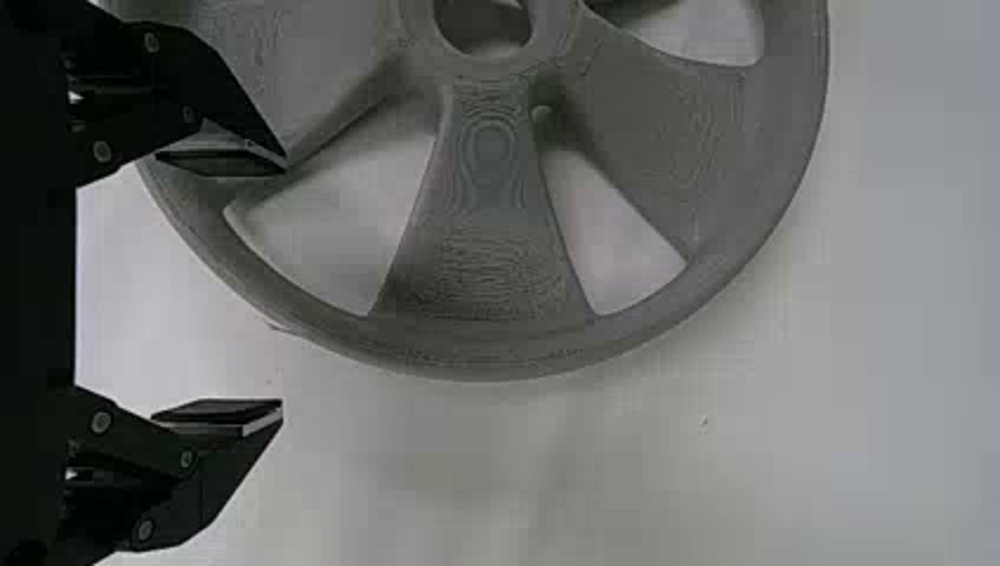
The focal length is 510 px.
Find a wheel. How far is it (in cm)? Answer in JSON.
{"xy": [696, 130], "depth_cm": 22.6}
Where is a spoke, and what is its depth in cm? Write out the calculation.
Pixel: (479, 267)
Edge pixels: (481, 320), (499, 87)
Apparent size = sqrt((499 - 481)^2 + (320 - 87)^2) = 234 px
Actual size: about 9.5 cm
Distance from the camera = focal length * actual size / apparent size = 510 * 9.5 / 234 = 20.7 cm
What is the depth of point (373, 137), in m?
0.235
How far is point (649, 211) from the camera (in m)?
0.234
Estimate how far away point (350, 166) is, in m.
0.233
